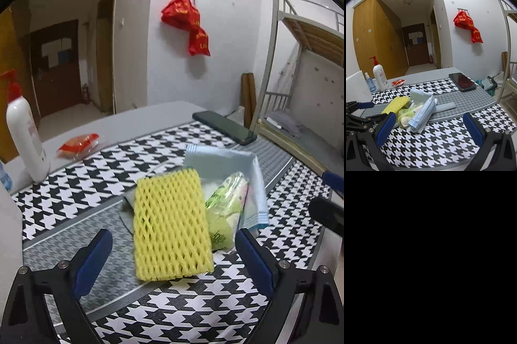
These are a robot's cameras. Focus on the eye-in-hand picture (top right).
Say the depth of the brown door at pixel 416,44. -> 338.5 centimeters.
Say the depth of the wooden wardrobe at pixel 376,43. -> 107.4 centimeters.
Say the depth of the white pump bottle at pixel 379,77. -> 35.9 centimeters.
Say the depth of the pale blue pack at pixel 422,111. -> 17.4 centimeters.
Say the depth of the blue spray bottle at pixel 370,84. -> 39.6 centimeters.
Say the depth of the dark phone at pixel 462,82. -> 33.6 centimeters.
